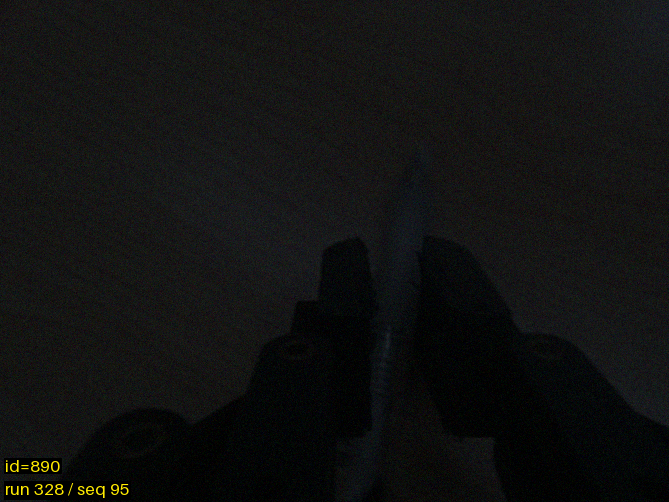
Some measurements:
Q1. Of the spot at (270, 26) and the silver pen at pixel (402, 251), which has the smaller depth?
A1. silver pen at pixel (402, 251)

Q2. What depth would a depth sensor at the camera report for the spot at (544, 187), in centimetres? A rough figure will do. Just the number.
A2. 12

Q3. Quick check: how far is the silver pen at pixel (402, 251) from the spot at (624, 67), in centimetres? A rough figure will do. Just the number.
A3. 11

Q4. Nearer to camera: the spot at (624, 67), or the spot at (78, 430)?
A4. spot at (78, 430)

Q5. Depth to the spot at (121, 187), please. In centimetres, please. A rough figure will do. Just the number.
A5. 13

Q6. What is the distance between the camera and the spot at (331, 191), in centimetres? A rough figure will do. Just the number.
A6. 13

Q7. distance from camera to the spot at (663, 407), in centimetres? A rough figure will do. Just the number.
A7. 10

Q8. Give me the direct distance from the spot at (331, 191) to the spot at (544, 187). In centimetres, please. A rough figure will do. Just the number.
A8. 6

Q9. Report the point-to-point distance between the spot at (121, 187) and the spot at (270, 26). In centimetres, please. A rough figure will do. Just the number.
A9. 8

